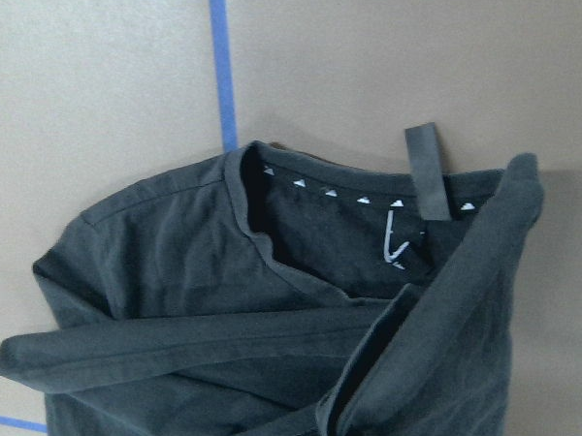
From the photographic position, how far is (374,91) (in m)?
0.253

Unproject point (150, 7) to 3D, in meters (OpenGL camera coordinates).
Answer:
(-0.085, 0.128, -0.273)

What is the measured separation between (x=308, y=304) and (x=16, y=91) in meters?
0.253

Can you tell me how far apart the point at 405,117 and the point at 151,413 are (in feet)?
0.935

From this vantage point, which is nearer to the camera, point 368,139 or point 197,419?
point 368,139

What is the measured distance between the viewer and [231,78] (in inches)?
10.75

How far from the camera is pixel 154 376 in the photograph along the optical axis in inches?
13.58

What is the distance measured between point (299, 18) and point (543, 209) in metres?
0.173

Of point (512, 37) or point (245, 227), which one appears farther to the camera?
point (245, 227)

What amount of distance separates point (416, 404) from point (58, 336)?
0.298m

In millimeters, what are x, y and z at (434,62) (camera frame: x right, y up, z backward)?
(77, 84, -241)

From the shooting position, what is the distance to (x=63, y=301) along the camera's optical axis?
1.180 feet

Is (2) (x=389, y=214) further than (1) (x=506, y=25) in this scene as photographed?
Yes

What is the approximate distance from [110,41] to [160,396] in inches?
10.16

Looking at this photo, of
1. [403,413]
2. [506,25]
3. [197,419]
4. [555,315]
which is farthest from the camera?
[197,419]

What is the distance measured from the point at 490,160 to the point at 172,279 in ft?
0.731

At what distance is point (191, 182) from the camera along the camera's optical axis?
291mm

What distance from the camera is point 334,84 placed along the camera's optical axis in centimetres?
25.8

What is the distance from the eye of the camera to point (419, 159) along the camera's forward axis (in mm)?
255

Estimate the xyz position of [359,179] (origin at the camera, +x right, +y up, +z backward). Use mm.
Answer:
(41, 23, -266)

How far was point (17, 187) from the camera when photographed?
34.1 centimetres

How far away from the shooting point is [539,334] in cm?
26.7

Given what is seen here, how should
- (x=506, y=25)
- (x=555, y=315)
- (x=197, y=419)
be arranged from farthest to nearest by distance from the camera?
(x=197, y=419), (x=555, y=315), (x=506, y=25)
